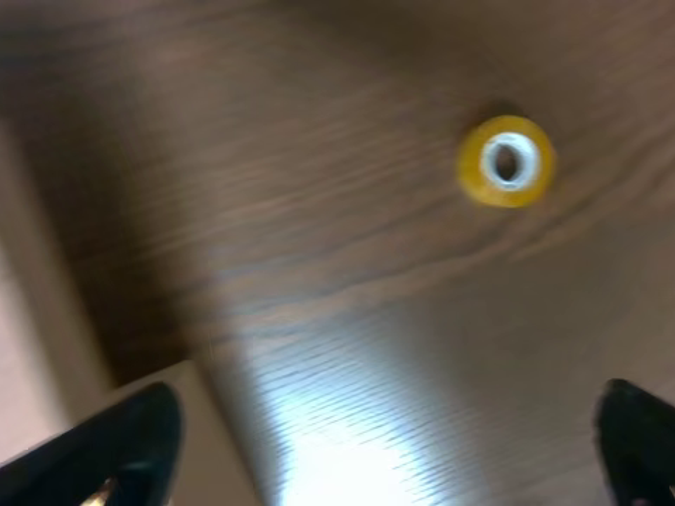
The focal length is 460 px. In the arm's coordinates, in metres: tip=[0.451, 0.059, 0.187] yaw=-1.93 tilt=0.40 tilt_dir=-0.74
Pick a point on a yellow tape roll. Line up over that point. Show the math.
Yellow tape roll: pixel (502, 189)
Going straight down, the gripper lands at: (337, 287)
Gap right in the picture ≈ 0.101 m
Gap up in the picture ≈ 0.063 m
Picture right, in the arm's axes = (cos(yaw), sin(yaw)) = (cos(-1.93), sin(-1.93)) = (-0.352, -0.936)
Picture up, in the arm's axes = (-sin(yaw), cos(yaw)) = (0.936, -0.352)
Move = gap right × picture right + gap up × picture up = 0.101 × (-0.352, -0.936) + 0.063 × (0.936, -0.352) = (0.023, -0.117) m
Target = tip + move = (0.451, 0.059) + (0.023, -0.117) = (0.474, -0.058) m
Distance to move = √(0.023² + (-0.117)²) = 0.119 m
Lined up before the move (within 0.02 m)? 0.119 ≥ 0.02, so no
